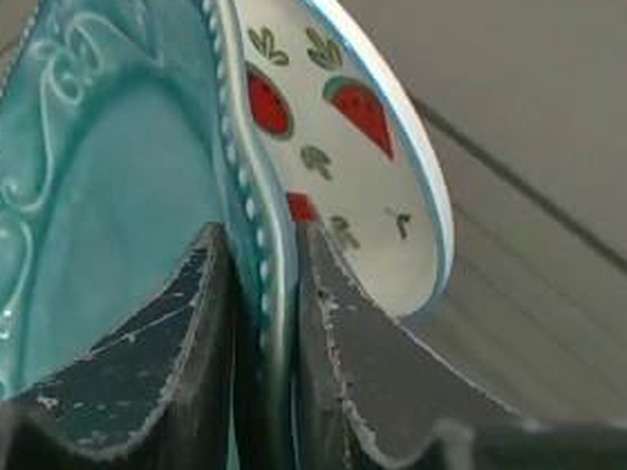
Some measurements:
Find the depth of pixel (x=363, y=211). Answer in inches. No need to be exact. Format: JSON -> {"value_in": 14}
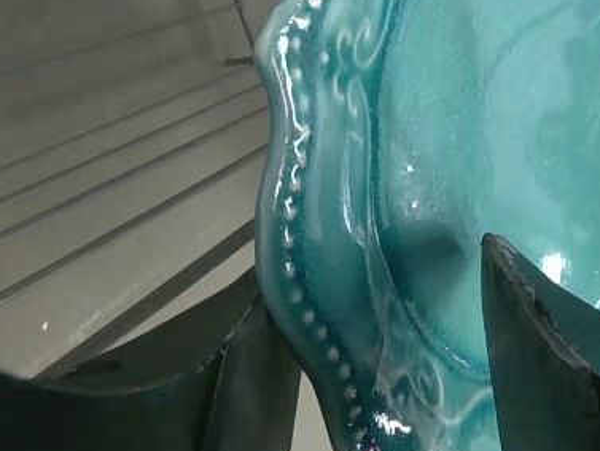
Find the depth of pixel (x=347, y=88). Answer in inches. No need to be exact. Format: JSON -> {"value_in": 4}
